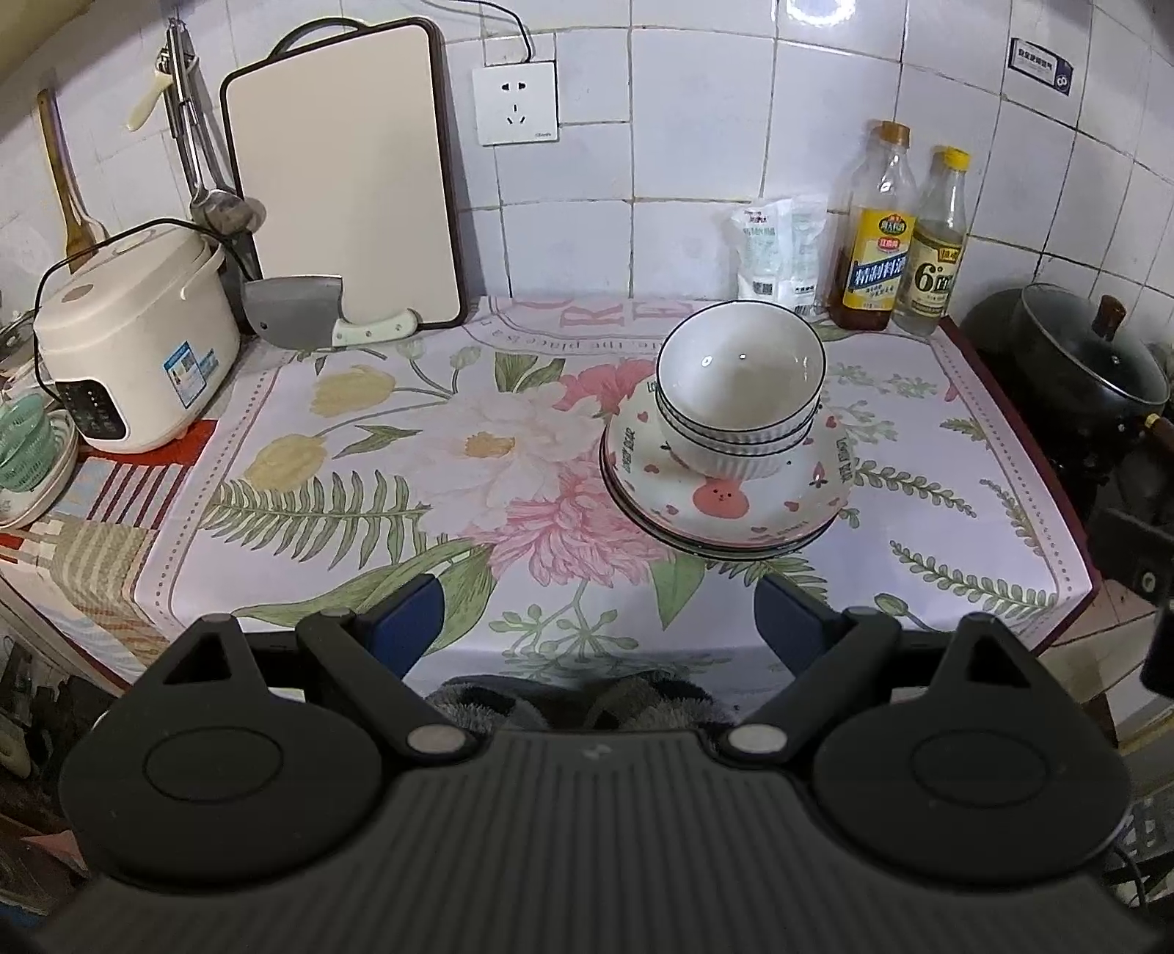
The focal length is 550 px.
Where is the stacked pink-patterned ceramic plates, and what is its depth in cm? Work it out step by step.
Position in the image: (723, 507)
Edges: (600, 456), (848, 496)
Size in pixels = √((848 − 600)² + (496 − 456)²) = 251 px
True size ≈ 19.5 cm
Distance = focal length × true size / size in pixels = 550 × 19.5 / 251 = 42.7 cm
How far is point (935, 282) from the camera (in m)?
0.56
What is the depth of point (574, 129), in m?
0.53
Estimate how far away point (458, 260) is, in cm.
59.3
